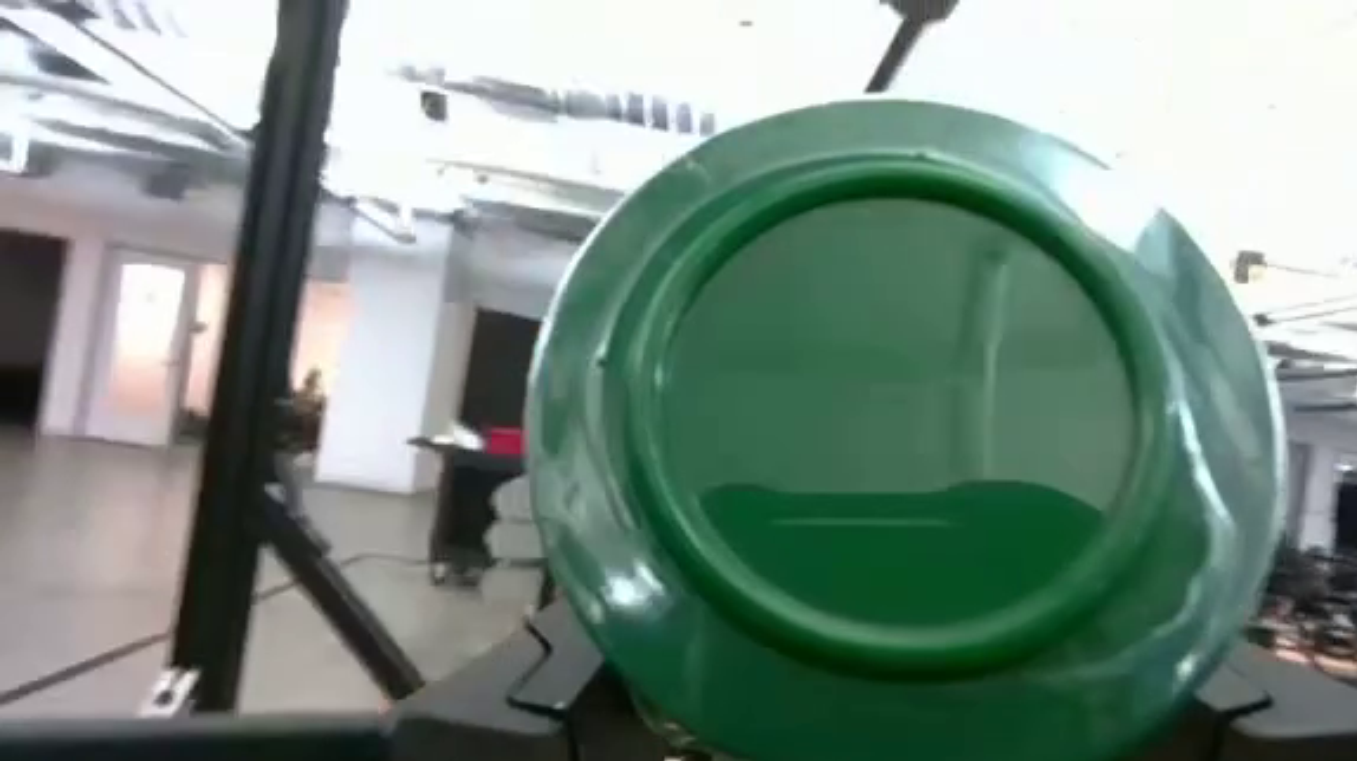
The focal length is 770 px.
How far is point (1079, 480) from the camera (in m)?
0.06
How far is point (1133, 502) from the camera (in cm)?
5.8
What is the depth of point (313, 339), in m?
4.74
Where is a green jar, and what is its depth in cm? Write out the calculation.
Location: (906, 426)
Opposite edges: (530, 450), (1280, 450)
Span in the image = 1280 − 530 = 750 px
Actual span ≈ 6.1 cm
Depth = focal length × actual span ÷ span in the image = 770 × 6.1 ÷ 750 = 6.3 cm
